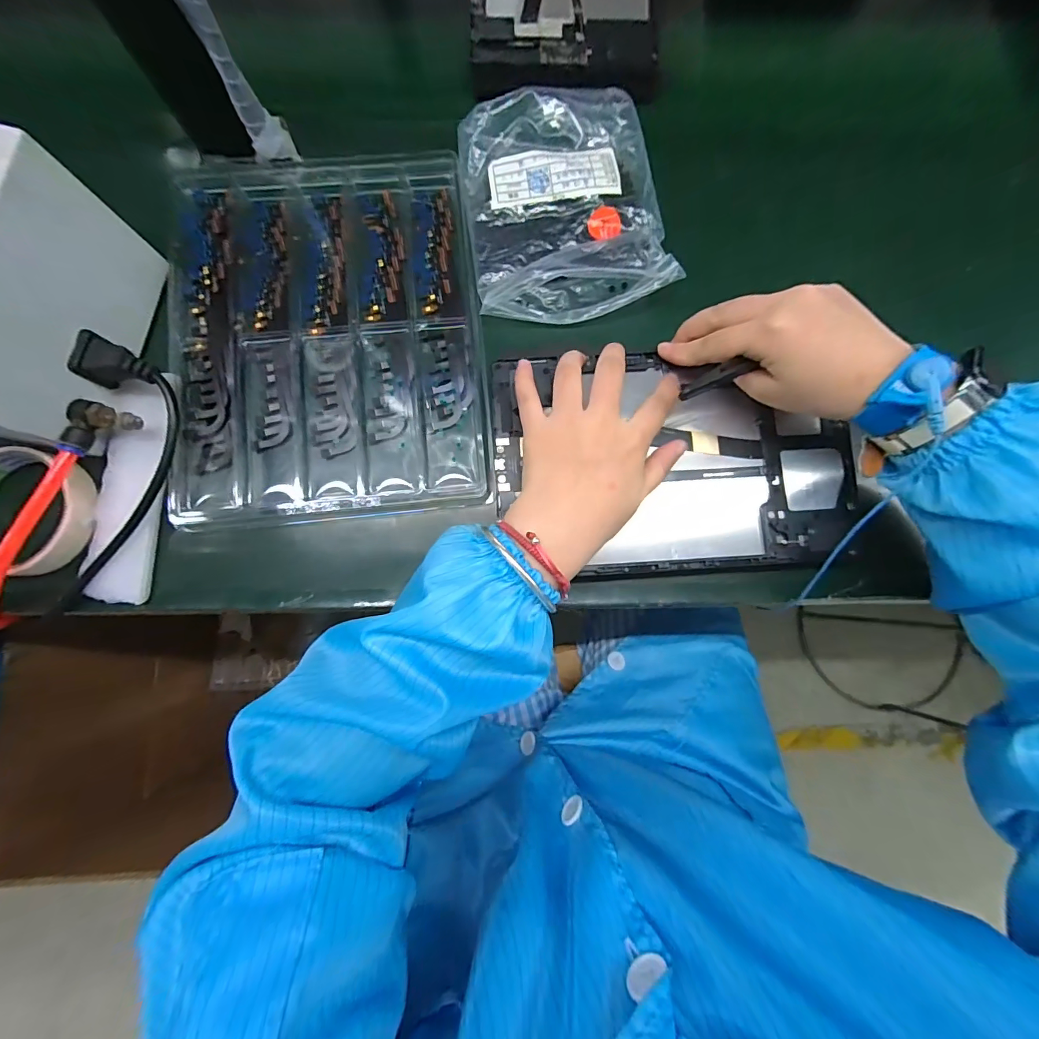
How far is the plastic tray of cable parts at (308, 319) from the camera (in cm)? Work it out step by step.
Opposite edges: (320, 161), (320, 515)
True span ≈ 25.9 cm
Span in the image = 515 - 161 = 354 px
Focal length ≈ 440 px
Depth = focal length · true span / span in the image = 440 · 25.9 / 354 = 32.2 cm
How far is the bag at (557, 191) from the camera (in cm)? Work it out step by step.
Opposite edges: (566, 88), (566, 325)
True span ≈ 17.5 cm
Span in the image = 325 - 88 = 237 px
Depth = focal length · true span / span in the image = 440 · 17.5 / 237 = 32.5 cm
